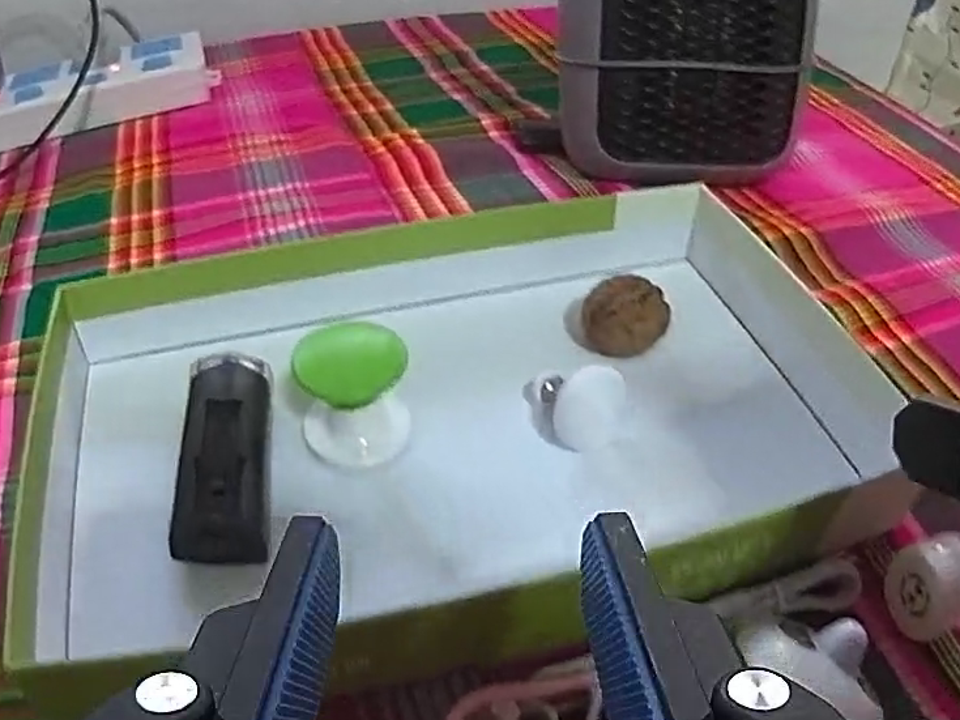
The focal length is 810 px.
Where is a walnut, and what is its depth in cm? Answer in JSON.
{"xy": [624, 312], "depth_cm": 25.8}
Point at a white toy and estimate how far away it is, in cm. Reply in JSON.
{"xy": [819, 661], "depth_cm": 15.6}
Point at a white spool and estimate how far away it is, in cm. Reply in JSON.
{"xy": [933, 582], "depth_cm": 17.2}
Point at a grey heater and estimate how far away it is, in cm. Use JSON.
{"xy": [690, 38], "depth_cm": 31.4}
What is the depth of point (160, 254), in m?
0.322
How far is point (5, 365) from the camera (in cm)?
26.8
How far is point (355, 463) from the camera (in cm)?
23.3
